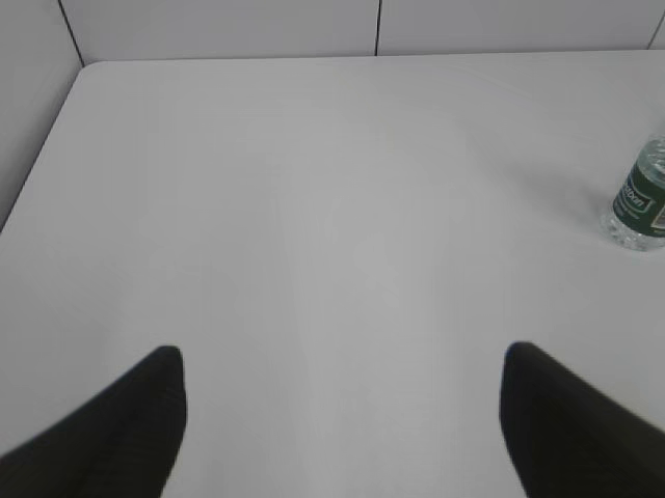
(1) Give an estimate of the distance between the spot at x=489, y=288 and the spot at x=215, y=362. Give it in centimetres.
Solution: approx. 23.8 centimeters
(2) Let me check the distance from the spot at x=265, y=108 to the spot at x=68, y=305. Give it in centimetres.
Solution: approx. 31.8 centimeters
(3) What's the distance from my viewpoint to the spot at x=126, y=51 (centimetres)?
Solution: approx. 67.3 centimeters
